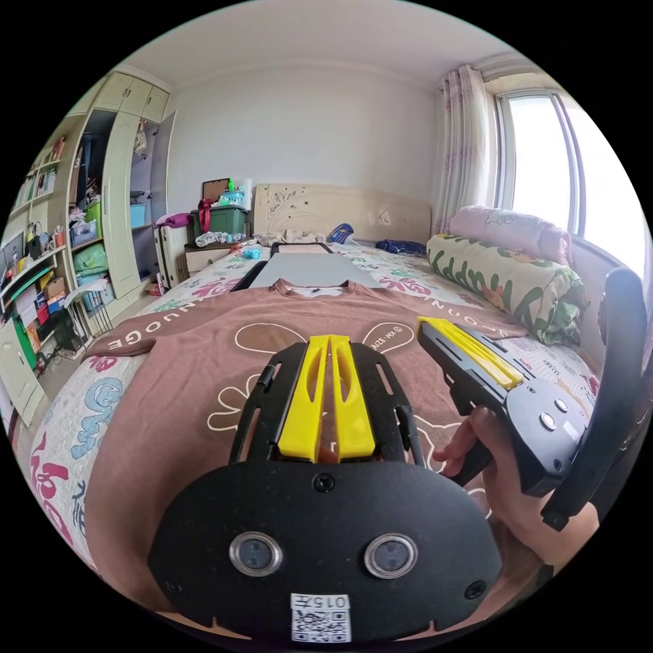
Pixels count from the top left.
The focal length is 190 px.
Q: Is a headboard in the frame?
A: Yes
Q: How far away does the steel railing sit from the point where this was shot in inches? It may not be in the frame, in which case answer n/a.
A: n/a
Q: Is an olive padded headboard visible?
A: No
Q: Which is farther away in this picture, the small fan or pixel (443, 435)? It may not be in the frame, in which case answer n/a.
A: n/a
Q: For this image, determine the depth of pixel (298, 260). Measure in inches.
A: Somewhere near 44.7 inches.
